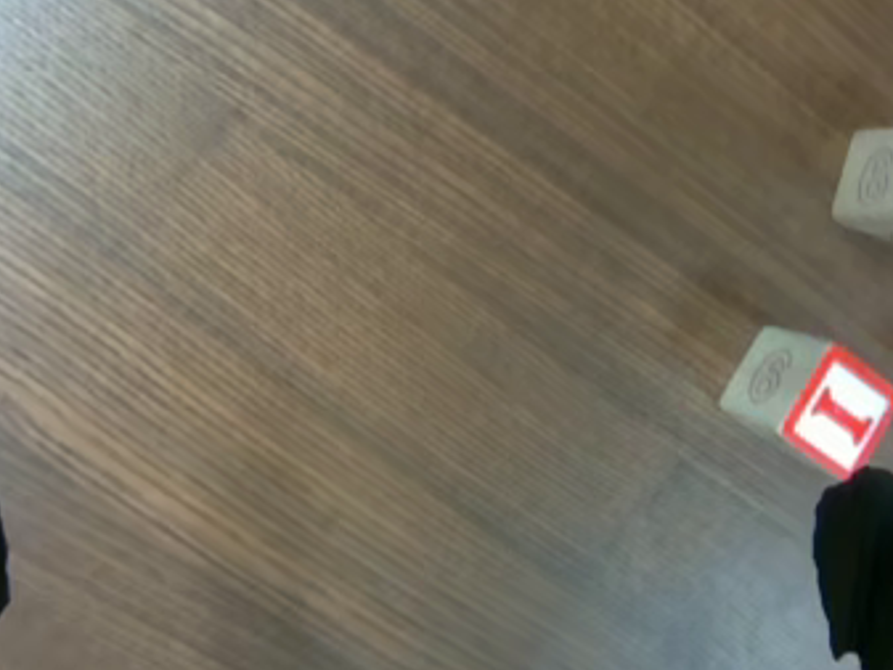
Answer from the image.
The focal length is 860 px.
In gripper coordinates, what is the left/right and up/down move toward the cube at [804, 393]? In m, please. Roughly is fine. Right by 0.10 meters, down by 0.08 meters.
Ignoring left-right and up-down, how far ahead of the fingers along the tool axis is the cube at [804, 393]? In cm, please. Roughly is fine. 12 centimeters.
